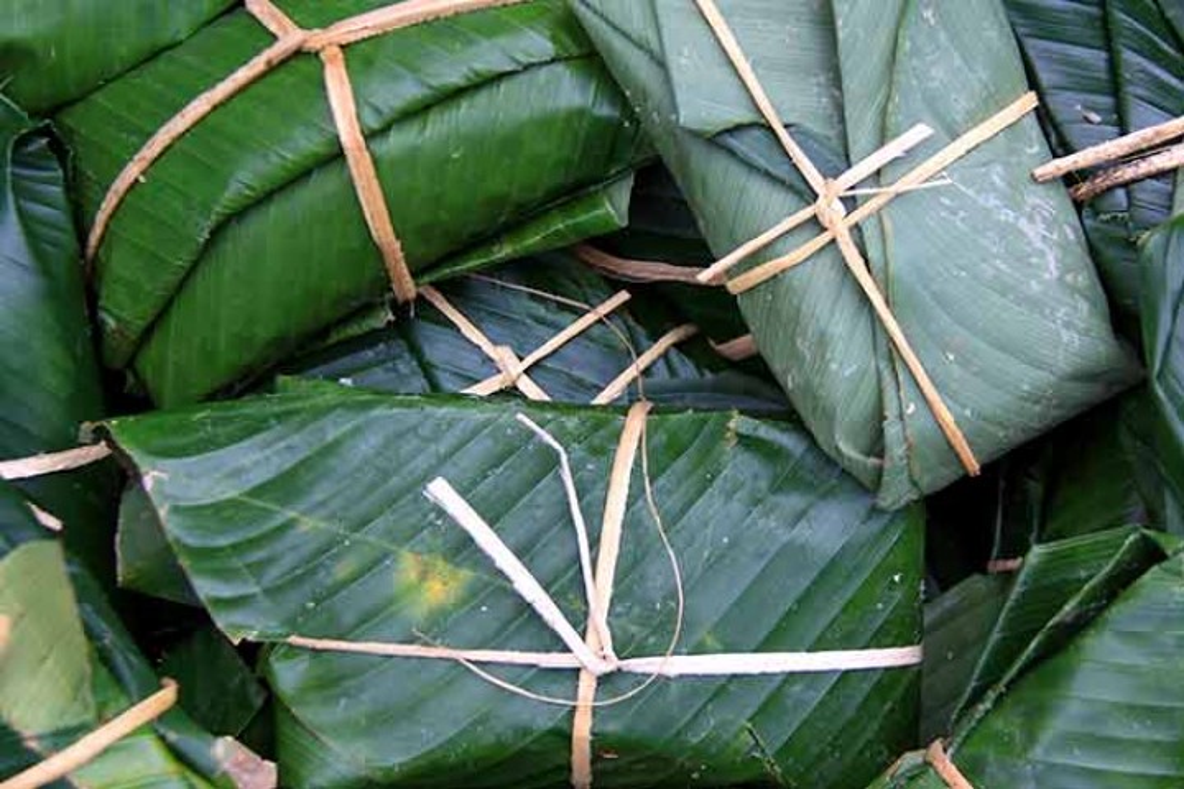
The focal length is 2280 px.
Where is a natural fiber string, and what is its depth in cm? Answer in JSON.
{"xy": [364, 171], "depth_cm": 55.5}
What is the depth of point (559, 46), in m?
0.566
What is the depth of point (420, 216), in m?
0.563
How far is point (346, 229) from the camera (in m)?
0.561
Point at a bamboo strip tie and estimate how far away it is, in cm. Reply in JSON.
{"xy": [892, 191], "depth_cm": 53.3}
